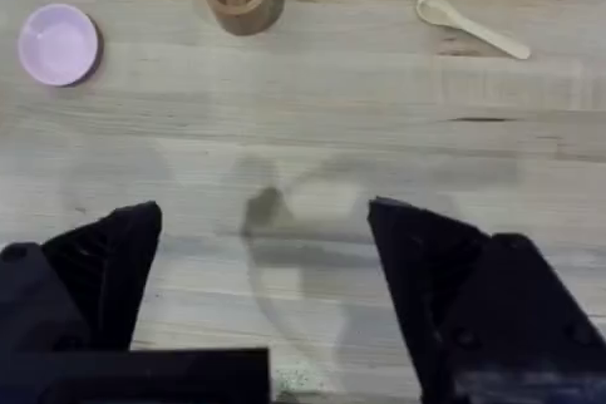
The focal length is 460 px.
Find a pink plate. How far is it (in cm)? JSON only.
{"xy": [59, 47], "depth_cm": 44.7}
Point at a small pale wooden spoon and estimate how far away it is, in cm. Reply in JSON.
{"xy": [438, 13], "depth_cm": 42.2}
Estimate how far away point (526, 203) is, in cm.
41.9
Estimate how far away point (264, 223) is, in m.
0.436
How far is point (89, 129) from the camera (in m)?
0.450
